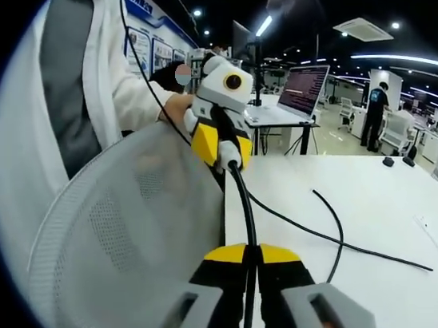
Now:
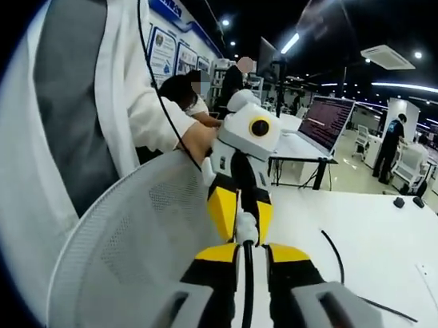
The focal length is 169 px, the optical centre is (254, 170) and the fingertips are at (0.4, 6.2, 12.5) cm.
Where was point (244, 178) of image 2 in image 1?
[223, 121]
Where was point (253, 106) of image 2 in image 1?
[226, 65]
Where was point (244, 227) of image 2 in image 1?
[226, 151]
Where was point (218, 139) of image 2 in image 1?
[197, 96]
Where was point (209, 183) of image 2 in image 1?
[191, 128]
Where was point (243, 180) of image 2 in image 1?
[222, 123]
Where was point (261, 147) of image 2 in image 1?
[236, 100]
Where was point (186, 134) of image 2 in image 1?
[167, 102]
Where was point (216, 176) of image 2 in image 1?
[198, 119]
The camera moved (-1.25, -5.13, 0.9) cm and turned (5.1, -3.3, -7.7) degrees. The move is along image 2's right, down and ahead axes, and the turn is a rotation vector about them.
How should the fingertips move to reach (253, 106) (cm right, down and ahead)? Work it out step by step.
Match in image 1: (226, 65)
Lens distortion: too large to triangulate
Depth ≈ 19.8 cm
Right of the camera ≈ -0.1 cm
Down from the camera ≈ -7.8 cm
Offset = (right, down, depth) - fingertips = (-0.1, -7.8, 19.8) - (0.4, 6.2, 12.5) = (-0.5, -14.0, 7.3) cm
Between the fingers? no
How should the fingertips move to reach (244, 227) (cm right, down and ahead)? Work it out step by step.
Match in image 1: (226, 151)
Lens distortion: small
With the camera's turn undone = (226, 151) rotated by (-5.1, 3.3, 7.7) degrees = (238, 163)
Parallax in y = 163 - 227 = -64 px
Pixels from centre = 163 - 170 = -7 px
Depth = (focal length × move down - pixels from centre × move ahead) / parallax = (169 × (-5.13) - (-7) × 0.9) / (-64) = (-866.97 - (-6.3)) / (-64) = -860.67 / (-64) = 13.4 cm
Right of the camera ≈ -0.9 cm
Down from the camera ≈ 4.7 cm
Offset = (right, down, depth) - fingertips = (-0.9, 4.7, 13.4) - (0.4, 6.2, 12.5) = (-1.3, -1.5, 0.9) cm
Between the fingers? maybe
